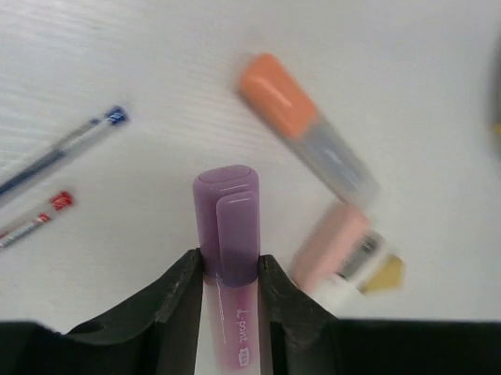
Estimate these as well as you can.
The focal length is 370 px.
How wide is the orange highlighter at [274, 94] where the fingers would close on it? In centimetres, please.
2.5 cm
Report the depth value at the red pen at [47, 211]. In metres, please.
0.174 m
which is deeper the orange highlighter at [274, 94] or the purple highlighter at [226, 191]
the orange highlighter
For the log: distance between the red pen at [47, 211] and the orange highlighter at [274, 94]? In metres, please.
0.124 m
